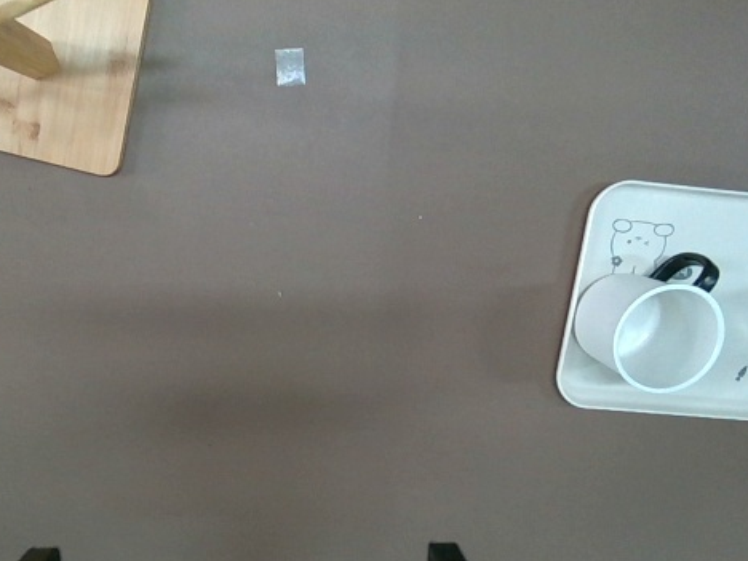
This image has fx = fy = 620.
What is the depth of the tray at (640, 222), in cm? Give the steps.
Real size ≈ 22.5 cm
Edges: (673, 414), (690, 187)
Apparent size = √((690 − 673)² + (414 − 187)²) = 228 px
Distance from the camera = focal length × real size ÷ apparent size = 620 × 22.5 ÷ 228 = 61.2 cm
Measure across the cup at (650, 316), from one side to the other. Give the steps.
Real size ≈ 10.3 cm
Edges: (638, 276), (673, 391)
Apparent size = √((673 − 638)² + (391 − 276)²) = 120 px
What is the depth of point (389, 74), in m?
0.53
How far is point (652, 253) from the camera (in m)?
0.58
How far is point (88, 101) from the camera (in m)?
0.52
